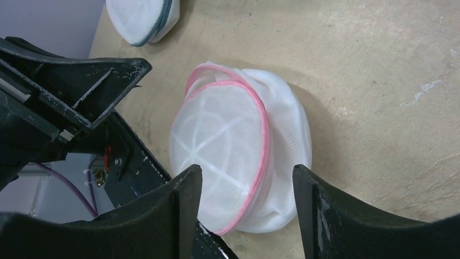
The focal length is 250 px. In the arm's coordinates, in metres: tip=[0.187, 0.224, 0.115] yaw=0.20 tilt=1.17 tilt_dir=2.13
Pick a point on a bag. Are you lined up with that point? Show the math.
Bag: pixel (240, 130)
Spot straight below the gripper: (320, 172)
Gap right in the picture ≈ -0.050 m
Gap up in the picture ≈ 0.037 m
Picture right, in the arm's axes = (cos(yaw), sin(yaw)) = (cos(0.20), sin(0.20)) = (0.980, 0.199)
Picture up, in the arm's axes = (-sin(yaw), cos(yaw)) = (-0.199, 0.980)
Move = gap right × picture right + gap up × picture up = -0.050 × (0.980, 0.199) + 0.037 × (-0.199, 0.980) = (-0.056, 0.026) m
Goal = tip + move = (0.187, 0.224) + (-0.056, 0.026) = (0.131, 0.250) m
Length of the move = √((-0.056)² + 0.026²) = 0.062 m
Lined up (within 0.02 m)? 0.062 ≥ 0.02, so no
